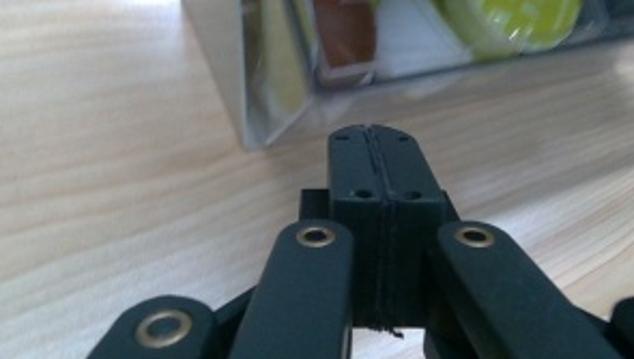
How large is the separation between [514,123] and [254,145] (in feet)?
0.486

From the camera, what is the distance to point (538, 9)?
0.173 meters

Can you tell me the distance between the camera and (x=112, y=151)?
0.695 feet

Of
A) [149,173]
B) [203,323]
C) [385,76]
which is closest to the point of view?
[203,323]

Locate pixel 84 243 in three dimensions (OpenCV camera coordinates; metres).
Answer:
(-0.091, 0.025, 0.186)

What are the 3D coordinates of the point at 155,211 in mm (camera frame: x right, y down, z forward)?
(-67, 13, 198)

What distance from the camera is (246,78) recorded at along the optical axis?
0.194m

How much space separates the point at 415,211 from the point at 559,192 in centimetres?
18.4

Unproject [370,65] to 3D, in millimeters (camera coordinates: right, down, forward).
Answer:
(17, -36, 147)

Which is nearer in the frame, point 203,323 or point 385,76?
point 203,323

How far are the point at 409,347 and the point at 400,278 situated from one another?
104mm

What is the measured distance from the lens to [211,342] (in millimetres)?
61

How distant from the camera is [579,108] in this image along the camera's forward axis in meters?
0.277

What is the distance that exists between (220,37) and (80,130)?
0.251 feet

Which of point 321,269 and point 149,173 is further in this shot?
point 149,173

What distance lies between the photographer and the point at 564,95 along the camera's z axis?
0.282 meters

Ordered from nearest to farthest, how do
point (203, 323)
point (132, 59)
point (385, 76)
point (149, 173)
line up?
point (203, 323) → point (385, 76) → point (149, 173) → point (132, 59)

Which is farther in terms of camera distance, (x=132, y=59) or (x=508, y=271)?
(x=132, y=59)

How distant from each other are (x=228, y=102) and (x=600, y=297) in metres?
0.194

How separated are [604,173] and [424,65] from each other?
0.515 ft

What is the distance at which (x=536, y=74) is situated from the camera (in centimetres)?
28.7

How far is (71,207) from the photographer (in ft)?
0.636

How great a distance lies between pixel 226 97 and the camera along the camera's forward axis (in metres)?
0.227
